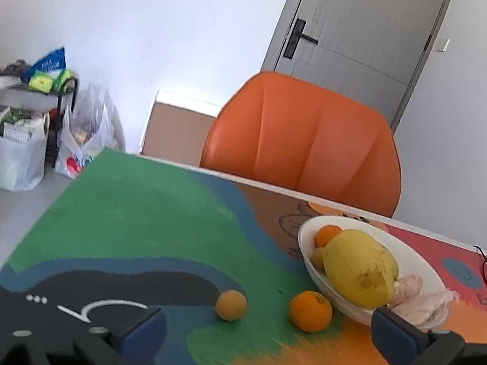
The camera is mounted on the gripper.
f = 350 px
width of the smaller yellowish fruit near (231, 306) (centimeters): 3
depth reading for the smaller yellowish fruit near (231, 306) (centimeters): 29
the large yellow fruit near (356, 262) depth from viewpoint (centimeters): 30
the large yellow fruit near (356, 262)–the white plate near (410, 260) distance (centimeters): 19
